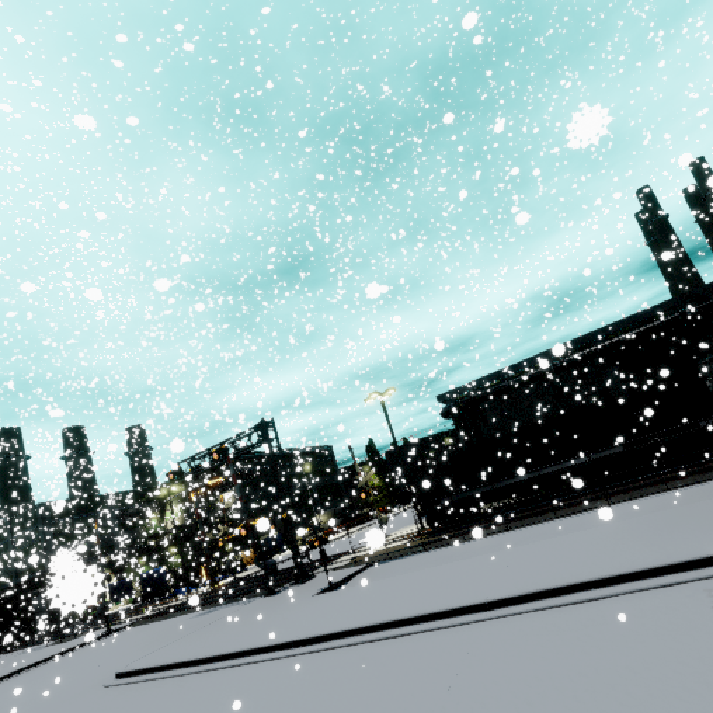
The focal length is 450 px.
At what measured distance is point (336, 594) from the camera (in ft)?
53.3

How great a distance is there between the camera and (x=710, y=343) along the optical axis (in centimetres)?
2733

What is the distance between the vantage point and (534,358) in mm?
39800

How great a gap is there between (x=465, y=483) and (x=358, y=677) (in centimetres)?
1783

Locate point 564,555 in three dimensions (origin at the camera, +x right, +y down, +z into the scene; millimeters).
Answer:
(5524, 5300, 11141)

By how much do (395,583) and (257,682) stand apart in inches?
237

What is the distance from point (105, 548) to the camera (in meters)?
59.9

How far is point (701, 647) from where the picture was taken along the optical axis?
5400 mm

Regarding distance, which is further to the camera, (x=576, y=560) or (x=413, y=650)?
(x=576, y=560)

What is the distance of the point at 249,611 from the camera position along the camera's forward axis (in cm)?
1907

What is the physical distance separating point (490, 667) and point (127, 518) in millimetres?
69300

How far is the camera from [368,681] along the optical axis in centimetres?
793

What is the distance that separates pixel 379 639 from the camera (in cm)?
1005

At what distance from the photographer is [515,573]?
11.0m

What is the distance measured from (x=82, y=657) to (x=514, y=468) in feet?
83.7

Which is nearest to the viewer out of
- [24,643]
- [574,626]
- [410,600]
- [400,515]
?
[574,626]

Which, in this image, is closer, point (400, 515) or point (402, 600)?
point (402, 600)

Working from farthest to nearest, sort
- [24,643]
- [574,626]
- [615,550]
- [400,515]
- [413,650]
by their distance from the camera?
1. [400,515]
2. [24,643]
3. [615,550]
4. [413,650]
5. [574,626]

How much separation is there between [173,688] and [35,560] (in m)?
5.98

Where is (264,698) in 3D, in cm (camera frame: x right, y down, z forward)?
(-189, 713, 884)

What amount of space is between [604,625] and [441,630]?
3.64 meters

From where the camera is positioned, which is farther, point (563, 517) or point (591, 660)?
point (563, 517)

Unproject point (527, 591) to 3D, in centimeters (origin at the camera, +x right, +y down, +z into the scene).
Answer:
(371, 514, 911)
